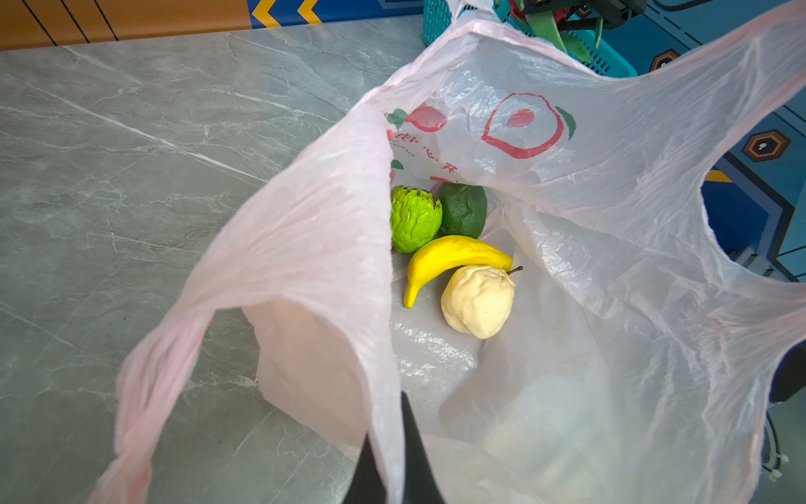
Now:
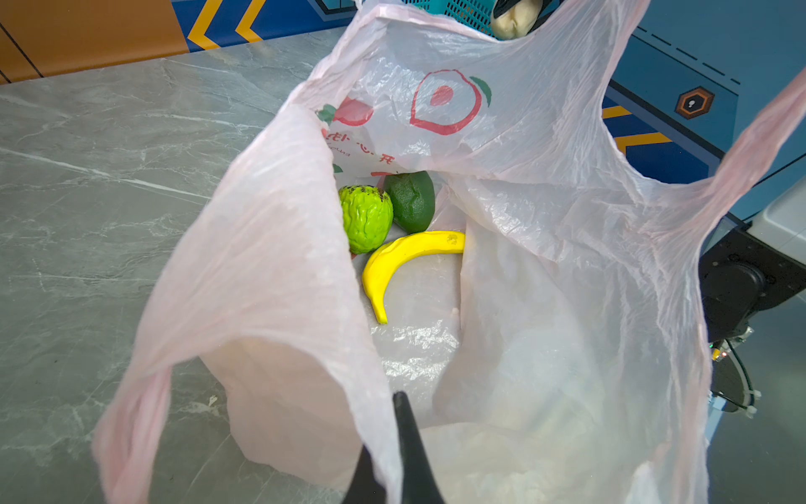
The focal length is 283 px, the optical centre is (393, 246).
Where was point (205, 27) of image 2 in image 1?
[269, 5]
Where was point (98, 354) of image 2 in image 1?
[161, 317]
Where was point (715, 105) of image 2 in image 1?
[788, 151]
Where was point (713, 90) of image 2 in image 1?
[790, 135]
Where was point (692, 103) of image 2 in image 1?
[762, 146]
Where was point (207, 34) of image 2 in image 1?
[270, 12]
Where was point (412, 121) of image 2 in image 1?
[484, 137]
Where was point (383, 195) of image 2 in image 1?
[436, 203]
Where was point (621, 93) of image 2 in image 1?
hidden
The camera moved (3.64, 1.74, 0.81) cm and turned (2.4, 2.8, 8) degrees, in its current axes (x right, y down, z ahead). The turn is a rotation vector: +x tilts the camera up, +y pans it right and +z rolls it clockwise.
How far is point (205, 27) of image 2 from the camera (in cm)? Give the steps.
Match in image 1: (269, 5)
Lens distortion: small, but non-square pixels can throw off triangulation
Estimated depth ≈ 50.5 cm
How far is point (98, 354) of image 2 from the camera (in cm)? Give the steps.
Match in image 1: (161, 317)
Lens distortion: small
Corrected for the turn = (161, 317) rotated by (-2.4, -2.8, -8) degrees = (147, 368)
Parallax in x = 147 - 98 = 49 px
Pixels from centre = 147 - 393 = -246 px
Depth = (focal length * move right - pixels from centre * move ahead) / parallax = (283 * 3.64 - (-246) * 0.81) / 49 = (1030.12 - (-199.26)) / 49 = 1229.38 / 49 = 25.1 cm
